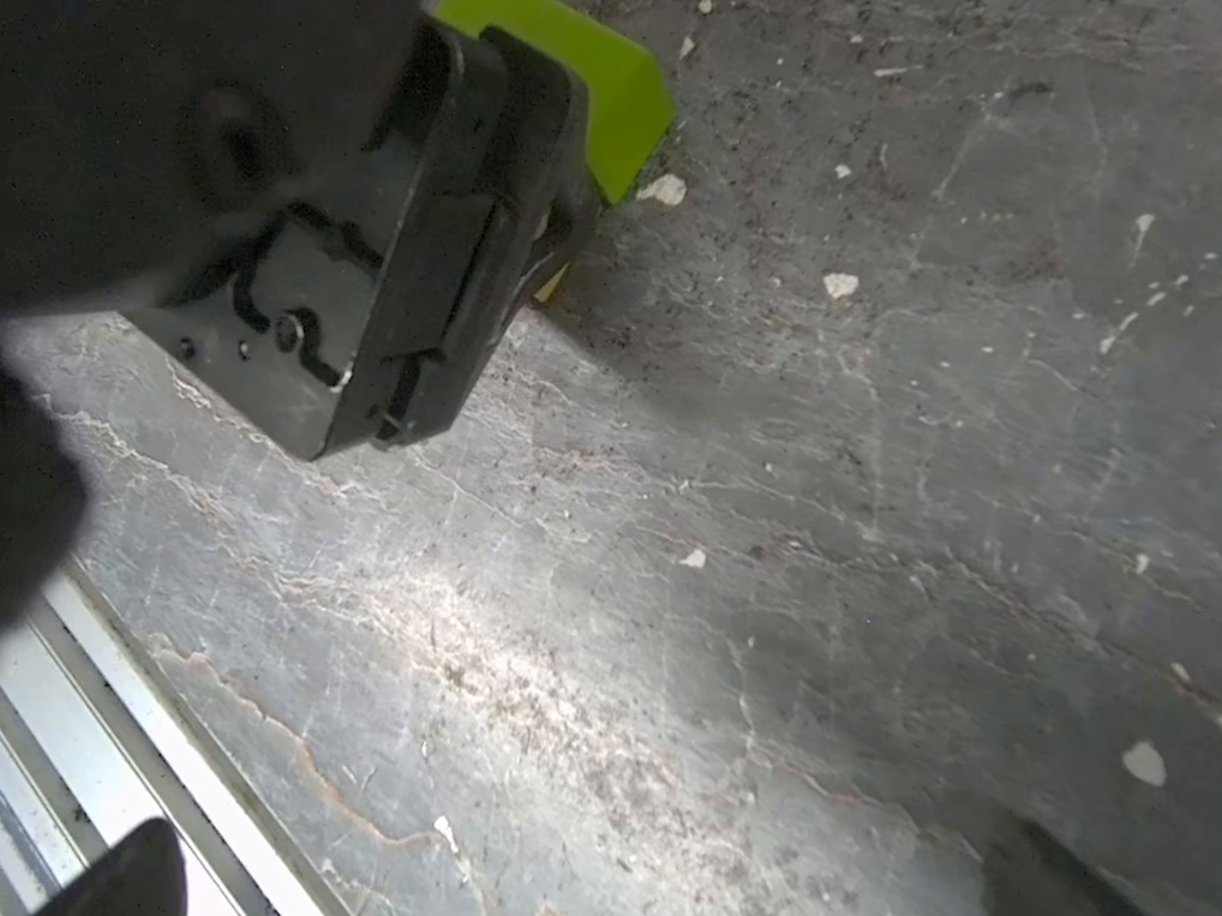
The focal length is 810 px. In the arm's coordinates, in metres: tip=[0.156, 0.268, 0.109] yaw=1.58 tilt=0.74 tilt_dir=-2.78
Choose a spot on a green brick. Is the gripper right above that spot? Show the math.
Green brick: pixel (630, 111)
Going straight down, the gripper lands at: (737, 725)
Offset right in the picture ≈ -0.018 m
Offset up in the picture ≈ 0.135 m
Picture right, in the arm's axes = (cos(yaw), sin(yaw)) = (cos(1.58), sin(1.58)) = (-0.009, 1.000)
Picture up, in the arm's axes = (-sin(yaw), cos(yaw)) = (-1.000, -0.009)
Move = offset right × picture right + offset up × picture up = -0.018 × (-0.009, 1.000) + 0.135 × (-1.000, -0.009) = (-0.135, -0.019) m
Target = tip + move = (0.156, 0.268) + (-0.135, -0.019) = (0.021, 0.249) m
Distance to move = √((-0.135)² + (-0.019)²) = 0.136 m
Lined up (within 0.02 m)? 0.136 ≥ 0.02, so no
